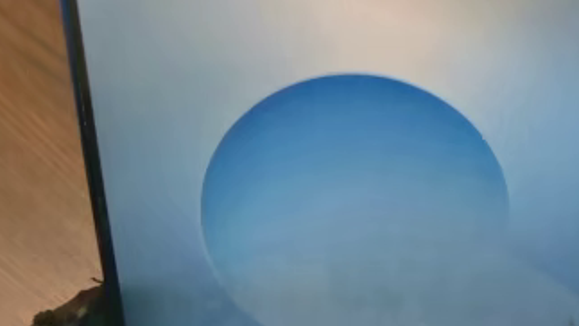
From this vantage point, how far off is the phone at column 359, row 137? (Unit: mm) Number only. 76
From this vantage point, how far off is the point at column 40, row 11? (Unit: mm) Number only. 162
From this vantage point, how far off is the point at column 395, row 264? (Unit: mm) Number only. 82
